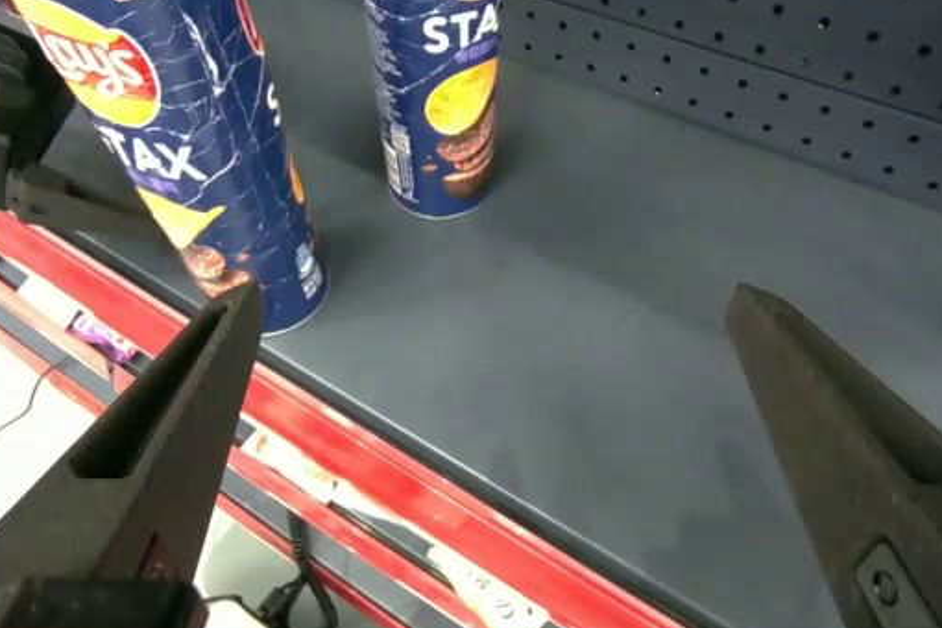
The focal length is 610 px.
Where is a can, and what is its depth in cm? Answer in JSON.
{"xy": [156, 52], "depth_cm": 17.0}
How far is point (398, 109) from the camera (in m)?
0.301
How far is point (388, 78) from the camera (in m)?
0.289
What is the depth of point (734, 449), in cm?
28.1
